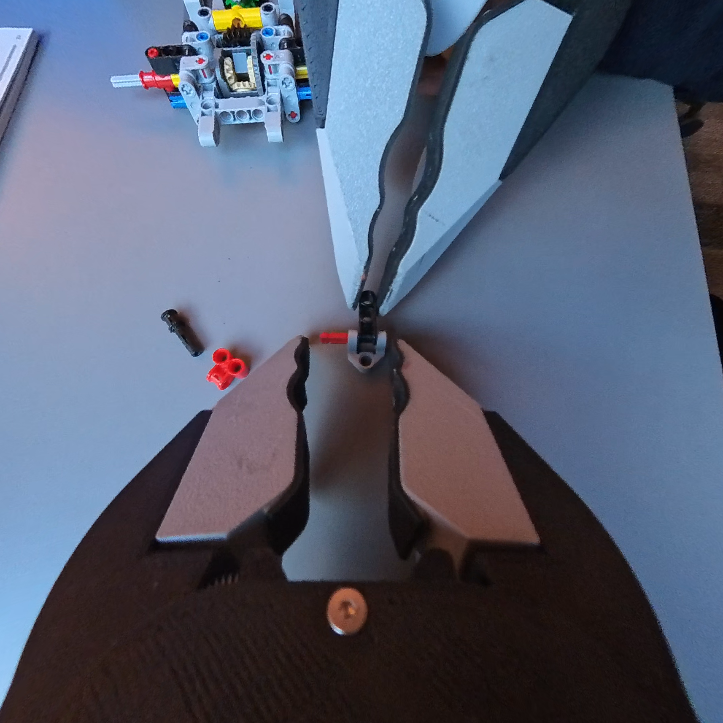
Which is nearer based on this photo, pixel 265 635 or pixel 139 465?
pixel 265 635

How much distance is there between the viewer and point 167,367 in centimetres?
15.2

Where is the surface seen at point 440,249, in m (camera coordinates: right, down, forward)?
(0.030, -0.042, 0.132)

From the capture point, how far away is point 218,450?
0.08 meters

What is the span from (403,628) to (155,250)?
0.19m

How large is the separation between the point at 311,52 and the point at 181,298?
0.363ft

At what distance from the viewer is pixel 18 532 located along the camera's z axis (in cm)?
13.1

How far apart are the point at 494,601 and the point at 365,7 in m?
0.14

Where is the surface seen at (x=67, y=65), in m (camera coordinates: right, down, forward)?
(-0.171, -0.172, 0.199)

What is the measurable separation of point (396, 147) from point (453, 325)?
0.10 meters

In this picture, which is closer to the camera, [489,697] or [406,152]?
[489,697]

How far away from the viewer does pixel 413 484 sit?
0.07 meters

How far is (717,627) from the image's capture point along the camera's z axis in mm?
128

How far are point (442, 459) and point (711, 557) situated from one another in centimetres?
14.1

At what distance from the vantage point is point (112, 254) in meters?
0.17

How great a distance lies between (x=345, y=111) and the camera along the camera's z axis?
0.352 feet

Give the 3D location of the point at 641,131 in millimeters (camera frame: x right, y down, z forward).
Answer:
(149, -122, 191)

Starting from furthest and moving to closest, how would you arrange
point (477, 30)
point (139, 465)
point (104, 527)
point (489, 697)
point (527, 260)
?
point (527, 260) → point (139, 465) → point (477, 30) → point (104, 527) → point (489, 697)

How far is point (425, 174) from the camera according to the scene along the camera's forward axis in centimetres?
12.8

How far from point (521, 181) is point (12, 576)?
0.29 m

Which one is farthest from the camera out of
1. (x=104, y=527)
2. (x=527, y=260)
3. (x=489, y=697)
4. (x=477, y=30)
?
(x=527, y=260)

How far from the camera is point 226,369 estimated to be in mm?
144

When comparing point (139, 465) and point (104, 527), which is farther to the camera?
point (139, 465)
